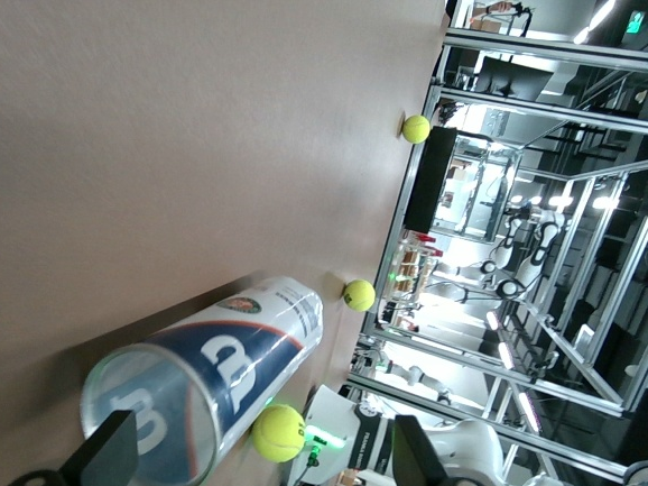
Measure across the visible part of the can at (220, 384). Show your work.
Physical size: about 6.8 cm
Edges: (164, 329), (254, 418)
Apparent size = sqrt((254 - 164)^2 + (418 - 329)^2) = 127 px
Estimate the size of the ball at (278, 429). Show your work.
Physical size: about 6.6 cm
Edges: (278, 405), (278, 461)
Apparent size = 461 - 405 = 56 px
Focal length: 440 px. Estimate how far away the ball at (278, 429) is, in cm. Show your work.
Depth = focal length * physical size / apparent size = 440 * 6.6 / 56 = 51.9 cm
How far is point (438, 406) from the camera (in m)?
1.52
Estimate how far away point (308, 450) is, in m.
0.87
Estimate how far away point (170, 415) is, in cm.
21.1
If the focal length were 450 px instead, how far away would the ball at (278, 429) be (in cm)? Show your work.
Depth = focal length * physical size / apparent size = 450 * 6.6 / 56 = 53.0 cm
